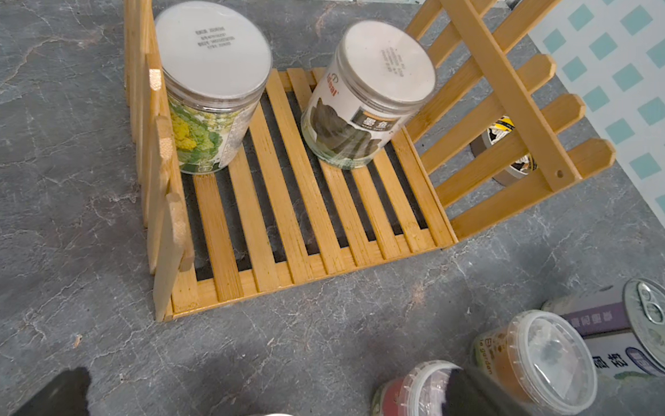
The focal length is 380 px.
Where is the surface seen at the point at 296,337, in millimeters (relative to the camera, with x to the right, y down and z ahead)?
(-31, 97, 321)

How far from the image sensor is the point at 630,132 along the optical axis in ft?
2.27

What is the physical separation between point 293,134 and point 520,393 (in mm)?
272

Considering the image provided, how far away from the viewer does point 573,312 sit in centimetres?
41.0

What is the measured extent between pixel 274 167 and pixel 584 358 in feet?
0.95

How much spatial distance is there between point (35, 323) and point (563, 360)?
400mm

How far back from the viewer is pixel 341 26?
0.51 m

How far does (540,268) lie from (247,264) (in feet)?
1.10

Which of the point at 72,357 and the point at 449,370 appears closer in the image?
the point at 72,357

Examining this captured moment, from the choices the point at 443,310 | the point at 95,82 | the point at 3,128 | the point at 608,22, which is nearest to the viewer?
the point at 3,128

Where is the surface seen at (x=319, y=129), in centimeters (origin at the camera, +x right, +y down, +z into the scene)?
(-1.4, -6.8, 35.0)

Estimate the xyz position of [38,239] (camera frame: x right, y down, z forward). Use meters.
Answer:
(-0.221, 0.023, 0.257)

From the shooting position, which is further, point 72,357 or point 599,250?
point 599,250

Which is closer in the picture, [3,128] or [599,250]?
[3,128]

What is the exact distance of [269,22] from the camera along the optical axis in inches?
17.79

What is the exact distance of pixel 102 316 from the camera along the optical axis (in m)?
0.26

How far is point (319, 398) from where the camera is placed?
0.31 metres

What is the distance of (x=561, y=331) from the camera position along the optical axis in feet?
1.18

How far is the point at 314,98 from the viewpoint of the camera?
34.8 centimetres

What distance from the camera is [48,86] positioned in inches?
11.80

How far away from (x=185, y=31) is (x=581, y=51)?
720 mm

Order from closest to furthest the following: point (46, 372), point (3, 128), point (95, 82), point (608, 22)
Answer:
point (46, 372) < point (3, 128) < point (95, 82) < point (608, 22)

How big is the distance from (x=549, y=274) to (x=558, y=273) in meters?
0.01
